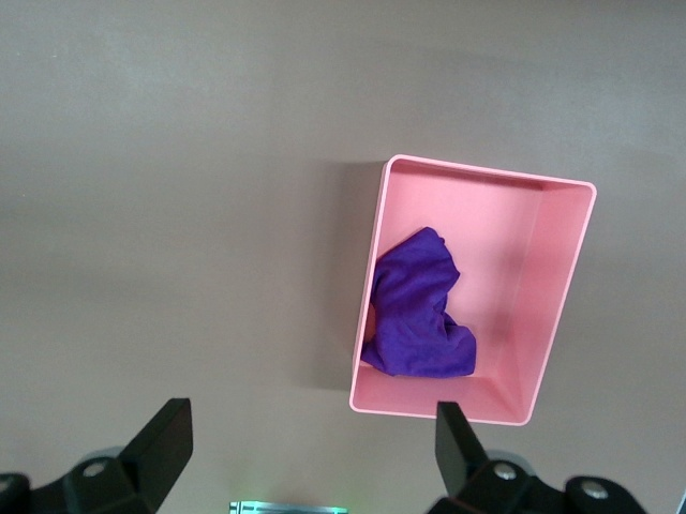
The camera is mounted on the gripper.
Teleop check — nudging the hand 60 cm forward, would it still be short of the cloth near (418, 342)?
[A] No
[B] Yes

A

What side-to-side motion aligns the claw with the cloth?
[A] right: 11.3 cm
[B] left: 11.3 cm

A

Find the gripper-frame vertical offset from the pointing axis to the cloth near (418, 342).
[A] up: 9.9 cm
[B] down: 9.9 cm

B

